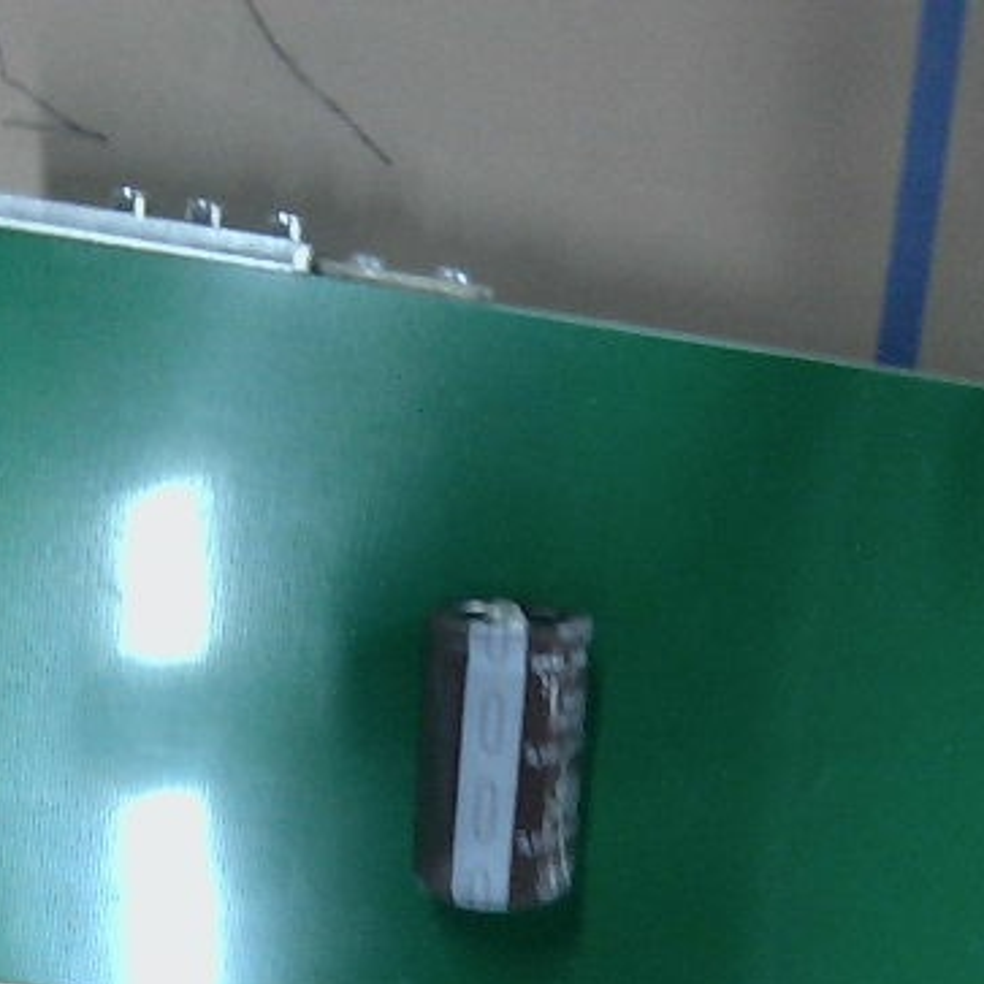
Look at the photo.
From the viewpoint of this photo, the capacitor is 9.1 inches away.
A gripper closing on the capacitor needs an opening of about 1.2 inches.
The true length of the capacitor, not its pixel size, is 2.3 inches.
